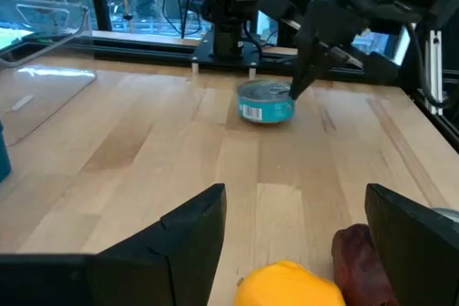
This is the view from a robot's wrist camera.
Input: how much further does the gripper need to advance to be level with the small tin can at column 266, row 106
In cm, please. Round it. Return JSON.
Output: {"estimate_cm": 31}
Input: Work out how far left or right the small tin can at column 266, row 106 is from the claw. In cm, please. Round it. Return JSON. Use signs: + is right.
Output: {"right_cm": -1}
